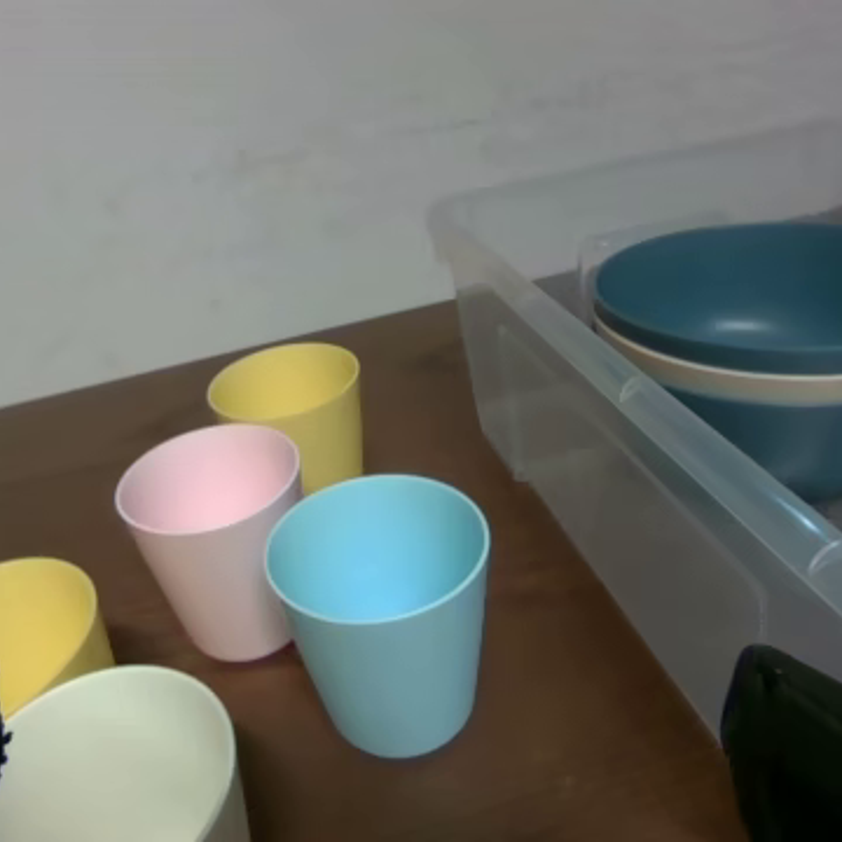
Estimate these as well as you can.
Q: Left of the end effector or right of it, where's the blue cup located at <375, 564>?
A: Right, I think.
Q: In gripper-forward terms, how far away is the dark blue bowl located at <780, 295> from the tips?
A: 32.2 cm ahead.
Q: How far does the hand need to go straight ahead to be even with the yellow bowl located at <17, 616>?
A: Something like 14.9 cm.
Q: Range to the blue cup located at <375, 564>?
A: The camera is 29.9 cm from the blue cup located at <375, 564>.
Q: lateral offset of the dark blue bowl located at <780, 295> from the gripper fingers?
A: 23.2 cm to the right or so.
Q: Is the yellow bowl located at <17, 616> on the left or right of the gripper as seen in the photo?
A: Left for the yellow bowl located at <17, 616>.
